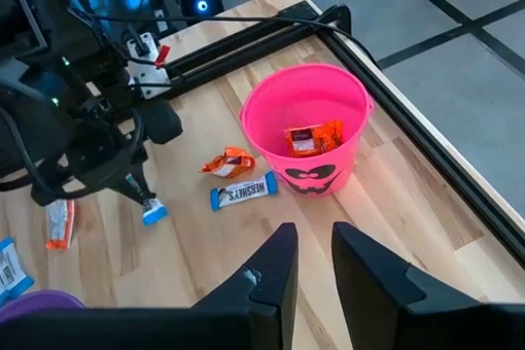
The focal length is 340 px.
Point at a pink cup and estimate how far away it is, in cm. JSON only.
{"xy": [311, 94], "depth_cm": 44.9}
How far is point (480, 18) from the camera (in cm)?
177.5
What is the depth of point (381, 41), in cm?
179.4
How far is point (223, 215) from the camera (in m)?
0.461
